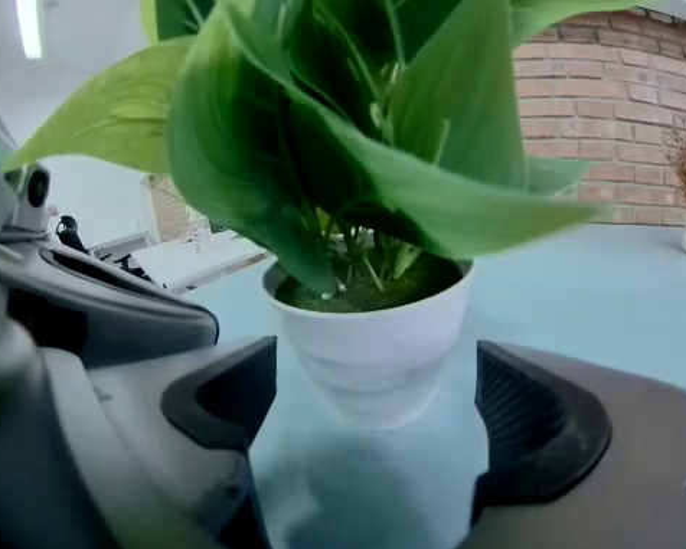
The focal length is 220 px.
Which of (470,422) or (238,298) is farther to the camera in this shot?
(238,298)

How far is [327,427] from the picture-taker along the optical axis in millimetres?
124

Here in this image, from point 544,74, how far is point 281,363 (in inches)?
31.66

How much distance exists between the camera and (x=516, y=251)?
301 millimetres

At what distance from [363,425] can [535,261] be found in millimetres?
325

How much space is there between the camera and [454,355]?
15.5 cm

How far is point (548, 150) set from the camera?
35.0 centimetres

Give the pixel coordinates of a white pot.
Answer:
(368, 350)

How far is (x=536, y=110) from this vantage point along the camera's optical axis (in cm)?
32.2

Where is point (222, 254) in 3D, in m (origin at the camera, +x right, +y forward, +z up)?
(-0.343, 0.590, 0.049)

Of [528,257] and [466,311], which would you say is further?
[528,257]

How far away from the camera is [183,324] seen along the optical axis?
83mm

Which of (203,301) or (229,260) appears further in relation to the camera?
(229,260)

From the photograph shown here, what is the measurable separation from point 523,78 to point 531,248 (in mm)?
477

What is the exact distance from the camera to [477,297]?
215mm

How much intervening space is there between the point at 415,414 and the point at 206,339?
11.8 centimetres

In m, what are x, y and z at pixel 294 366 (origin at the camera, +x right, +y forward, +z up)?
(-0.040, 0.178, -0.076)

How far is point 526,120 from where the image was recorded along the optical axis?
349 mm
